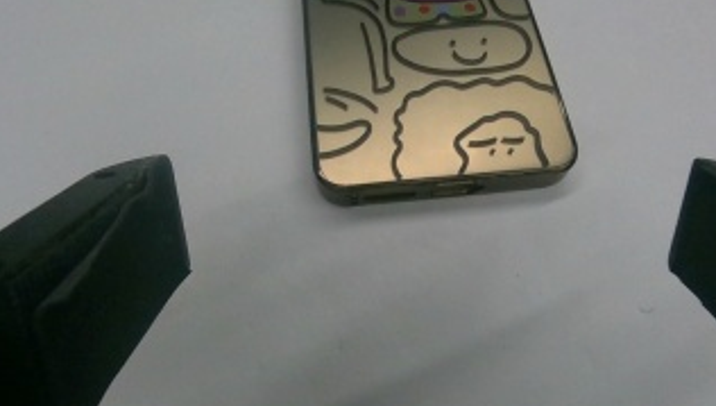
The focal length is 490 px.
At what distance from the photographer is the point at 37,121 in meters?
0.164

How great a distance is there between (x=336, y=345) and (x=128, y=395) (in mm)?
52

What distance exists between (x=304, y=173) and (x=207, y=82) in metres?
0.049

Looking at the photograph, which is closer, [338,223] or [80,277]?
[80,277]

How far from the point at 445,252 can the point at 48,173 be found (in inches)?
4.72

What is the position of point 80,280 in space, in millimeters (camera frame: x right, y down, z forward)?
(-34, 10, 64)

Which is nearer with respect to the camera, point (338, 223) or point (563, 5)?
point (338, 223)

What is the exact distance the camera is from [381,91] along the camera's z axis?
154 millimetres

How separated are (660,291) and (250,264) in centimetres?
11.7

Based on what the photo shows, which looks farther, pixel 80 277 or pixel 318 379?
pixel 318 379

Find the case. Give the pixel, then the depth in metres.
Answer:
(438, 91), 0.153 metres

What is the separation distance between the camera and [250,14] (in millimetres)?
184

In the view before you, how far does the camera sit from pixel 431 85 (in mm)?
154

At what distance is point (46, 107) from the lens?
0.545ft

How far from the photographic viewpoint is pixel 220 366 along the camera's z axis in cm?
12.8

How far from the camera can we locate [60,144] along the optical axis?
6.29 inches

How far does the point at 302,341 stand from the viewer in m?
0.130

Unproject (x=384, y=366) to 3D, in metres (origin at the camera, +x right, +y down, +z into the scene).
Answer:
(0.007, 0.042, 0.127)
